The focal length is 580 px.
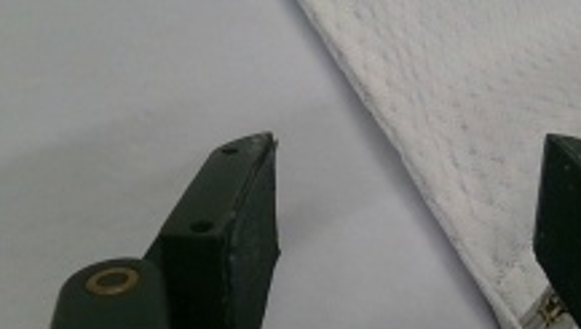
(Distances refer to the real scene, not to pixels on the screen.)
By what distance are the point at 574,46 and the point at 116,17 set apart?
137mm

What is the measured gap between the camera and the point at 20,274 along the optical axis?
12.3cm

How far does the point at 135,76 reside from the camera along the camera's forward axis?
143mm

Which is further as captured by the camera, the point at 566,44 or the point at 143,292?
the point at 566,44

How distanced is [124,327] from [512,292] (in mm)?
110

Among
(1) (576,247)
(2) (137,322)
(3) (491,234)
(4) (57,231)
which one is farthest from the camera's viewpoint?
(3) (491,234)

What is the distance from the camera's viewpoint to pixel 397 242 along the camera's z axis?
145mm

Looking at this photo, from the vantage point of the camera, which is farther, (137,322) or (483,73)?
(483,73)

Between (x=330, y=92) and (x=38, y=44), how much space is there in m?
0.070

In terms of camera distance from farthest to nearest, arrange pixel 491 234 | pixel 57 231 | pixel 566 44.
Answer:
pixel 566 44
pixel 491 234
pixel 57 231

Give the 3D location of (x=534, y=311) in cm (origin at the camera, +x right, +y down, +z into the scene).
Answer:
(6.3, 3.8, 14.3)

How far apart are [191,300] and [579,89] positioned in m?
0.142

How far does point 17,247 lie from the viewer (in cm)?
12.5

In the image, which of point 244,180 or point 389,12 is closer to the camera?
point 244,180

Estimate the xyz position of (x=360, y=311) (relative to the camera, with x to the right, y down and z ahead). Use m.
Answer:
(0.017, 0.035, 0.138)

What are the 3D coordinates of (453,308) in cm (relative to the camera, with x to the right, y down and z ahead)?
(4.1, 3.7, 14.3)

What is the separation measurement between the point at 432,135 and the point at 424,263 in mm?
35

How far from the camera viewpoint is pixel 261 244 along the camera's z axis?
0.315 feet

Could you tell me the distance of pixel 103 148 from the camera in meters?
0.135

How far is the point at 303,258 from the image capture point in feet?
0.454

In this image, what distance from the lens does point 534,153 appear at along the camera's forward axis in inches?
6.19

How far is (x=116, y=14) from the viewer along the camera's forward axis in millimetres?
146

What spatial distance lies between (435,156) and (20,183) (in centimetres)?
9.9
